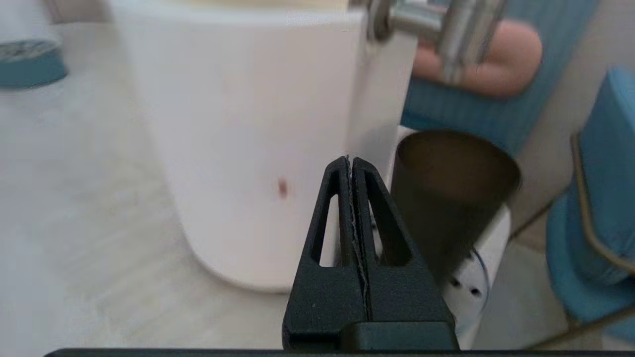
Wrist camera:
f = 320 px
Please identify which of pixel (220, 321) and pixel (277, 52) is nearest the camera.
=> pixel (277, 52)
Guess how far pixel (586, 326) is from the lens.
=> 0.652 m
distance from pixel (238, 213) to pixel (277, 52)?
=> 0.122 m
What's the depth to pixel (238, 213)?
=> 0.242 m
